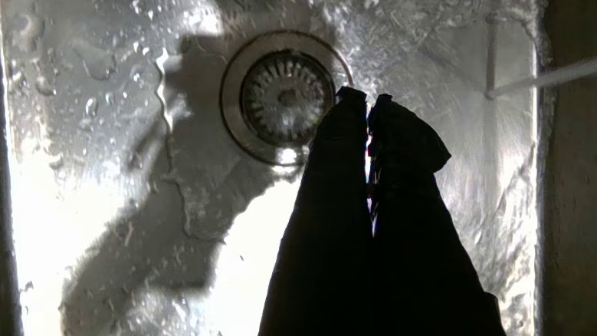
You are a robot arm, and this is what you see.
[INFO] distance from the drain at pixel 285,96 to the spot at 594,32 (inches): 10
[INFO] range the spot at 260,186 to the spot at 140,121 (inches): 5
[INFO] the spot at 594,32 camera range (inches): 15
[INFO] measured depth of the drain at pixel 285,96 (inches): 17
